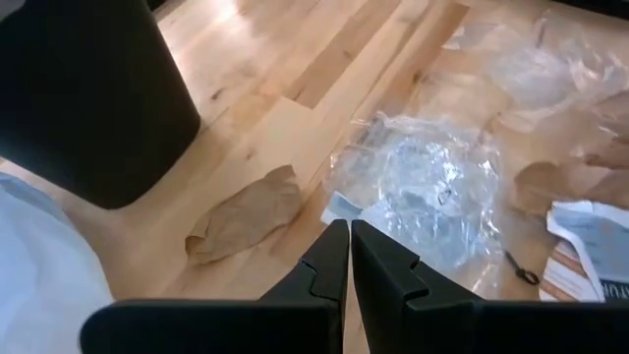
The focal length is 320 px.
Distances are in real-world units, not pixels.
Can you estimate how far the spot at (422, 298) is from the spot at (435, 212)? Tell me briefly. Roughly 253 mm.
Can you tell how far the spot at (452, 219) is from the camera? Tell me briefly. The camera is 289 mm from the spot at (452, 219).
Kindly provide the distance between the spot at (598, 105) and the spot at (570, 267). Tell me briefly. They're about 203 mm apart.
Are the camera and the spot at (461, 88) more than 200 mm apart? yep
Guess how far the spot at (598, 105) is from the lens. Tell me briefly. Approximately 342 mm.
What distance is there between the spot at (461, 88) and the spot at (112, 230)? Tell me briefly. Just about 399 mm.
The spot at (570, 267) — depth? Tell me briefly. About 253 mm.
